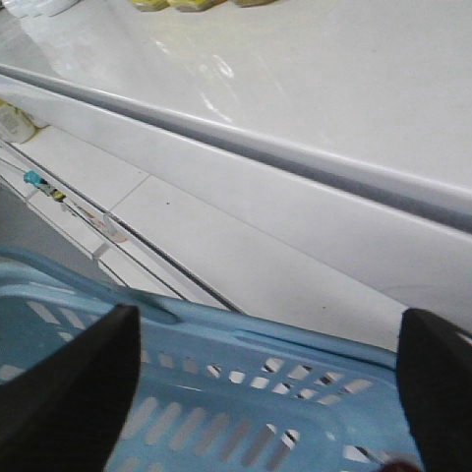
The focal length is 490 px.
**Is the light blue plastic basket handle seen at (83, 284) left or right of the robot hand? Reply in plain English.**
Hmm, left.

**Distance of the light blue plastic basket handle seen at (83, 284) from the lens? A rough figure will do. Reply in plain English.**
0.20 m.

